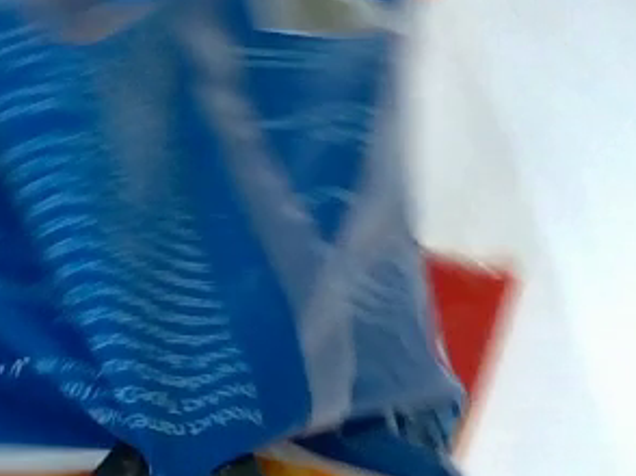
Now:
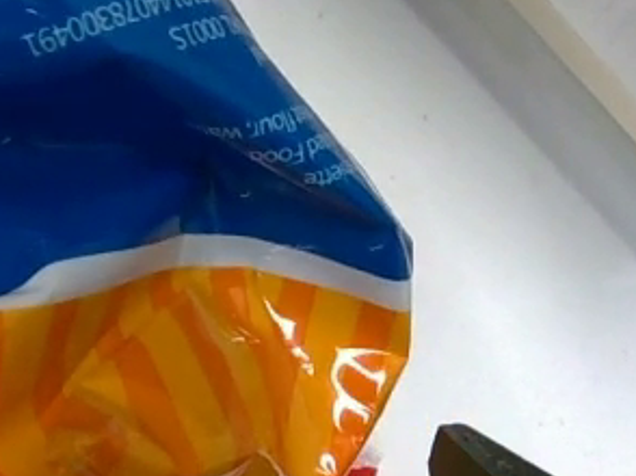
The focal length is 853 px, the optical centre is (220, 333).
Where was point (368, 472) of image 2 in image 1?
[512, 277]
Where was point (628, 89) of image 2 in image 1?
out of view
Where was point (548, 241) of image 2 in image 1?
out of view
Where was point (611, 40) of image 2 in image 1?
out of view
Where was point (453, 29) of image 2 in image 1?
out of view
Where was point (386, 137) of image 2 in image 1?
out of view
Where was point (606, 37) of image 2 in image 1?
out of view
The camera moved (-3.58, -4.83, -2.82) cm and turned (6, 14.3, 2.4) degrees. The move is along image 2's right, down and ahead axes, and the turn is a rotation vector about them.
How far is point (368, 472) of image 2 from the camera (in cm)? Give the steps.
In image 1: (512, 277)
Lens distortion: small
With the camera's turn undone = (512, 277) rotated by (-6, -14.3, -2.4) degrees = (288, 360)
Shift in y = 360 − 472 = -112 px
Pixels from centre = 360 − 333 = 27 px
Depth = (focal length × move down − pixels from centre × move ahead) ÷ shift = (853 × (-4.83) − 27 × (-2.82)) ÷ (-112) = (-4119.99 − (-76.14)) ÷ (-112) = -4043.85 ÷ (-112) = 36.1 cm
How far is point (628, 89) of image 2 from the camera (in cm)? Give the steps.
In image 1: out of view, so can't triangulate
Depth by eye ≈ 32.8 cm
